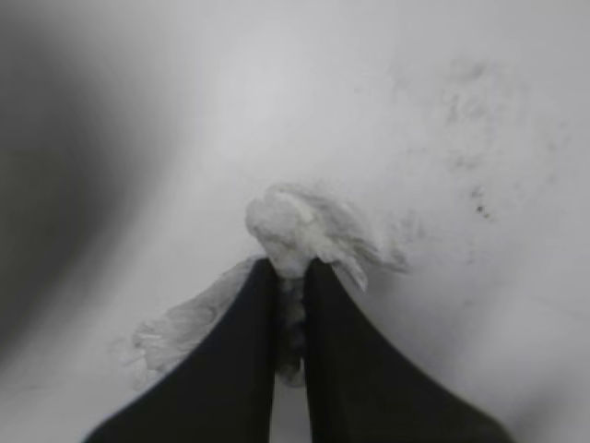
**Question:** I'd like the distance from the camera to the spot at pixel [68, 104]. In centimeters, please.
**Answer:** ~14.8 cm

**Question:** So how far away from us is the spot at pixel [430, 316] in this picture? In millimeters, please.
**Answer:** ~153 mm

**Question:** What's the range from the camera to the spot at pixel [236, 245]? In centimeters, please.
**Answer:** ~15.1 cm

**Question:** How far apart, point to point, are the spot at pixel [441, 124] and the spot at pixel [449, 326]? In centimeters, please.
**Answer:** ~6.7 cm

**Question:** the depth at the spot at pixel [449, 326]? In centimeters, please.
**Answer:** ~15.3 cm

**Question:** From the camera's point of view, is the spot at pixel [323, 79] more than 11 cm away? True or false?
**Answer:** true

